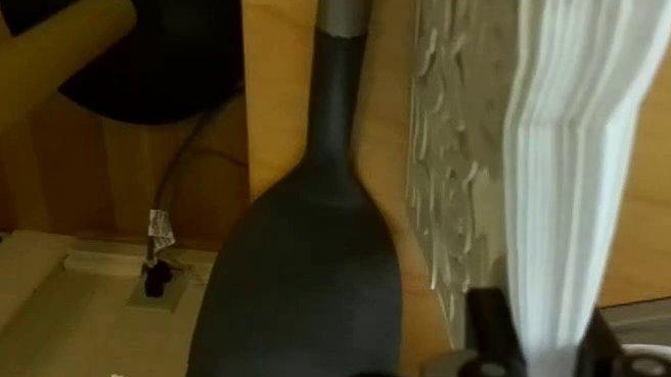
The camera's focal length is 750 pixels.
What's the distance to pixel (339, 258) from the camera position? In cm, please. A rough figure will do. Just the number.
33
Relative to the camera, is the dark spatula at (299, 293) farther off than the book at (567, 120)? (Y/N)
Y
Pixel (275, 94) is how far from the camera? In cm, please. A rough figure will do. Just the number.
31
Quick one: depth of pixel (180, 253)? In cm, please. A rough figure will do. Just the number.
132
From the camera's point of view, is pixel (360, 264) more than 66 cm away? (Y/N)
N
Length of the straight line joining the dark spatula at (299, 293) and the book at (567, 120)? In cm, please. A rough figure will do. Just the number.
22
From where this photo was taken, how far away is pixel (338, 246)? In cm, please. A rough figure will do. Just the number.
33
Is pixel (583, 351) less than 8 cm from the camera? (Y/N)
N
